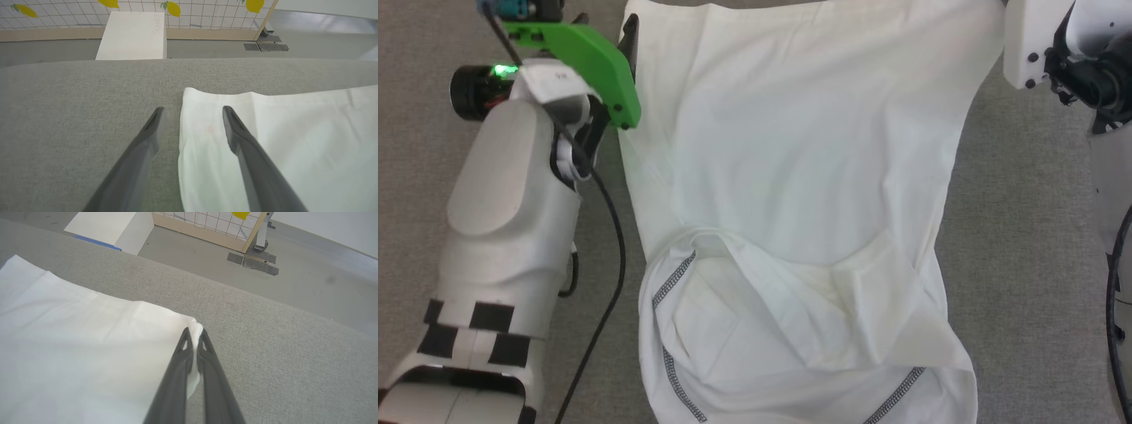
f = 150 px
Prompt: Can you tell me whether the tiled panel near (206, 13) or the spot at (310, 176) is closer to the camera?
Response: The spot at (310, 176) is in front.

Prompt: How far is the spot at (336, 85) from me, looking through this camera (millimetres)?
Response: I'd estimate 199 mm.

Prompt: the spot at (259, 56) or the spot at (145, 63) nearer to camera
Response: The spot at (145, 63).

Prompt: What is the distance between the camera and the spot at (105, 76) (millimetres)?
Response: Its depth is about 190 mm.

